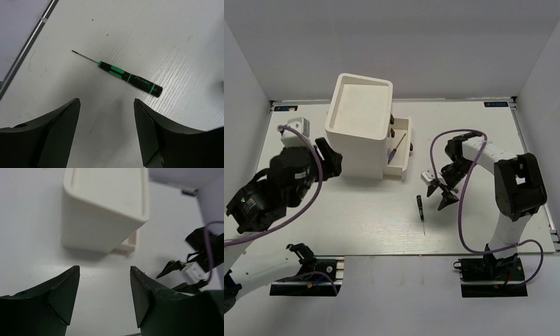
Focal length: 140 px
How far would my fingertips travel in a straight line to get to the metal rail seen at (30, 44) (mm)? Return JSON.
Answer: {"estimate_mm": 173}
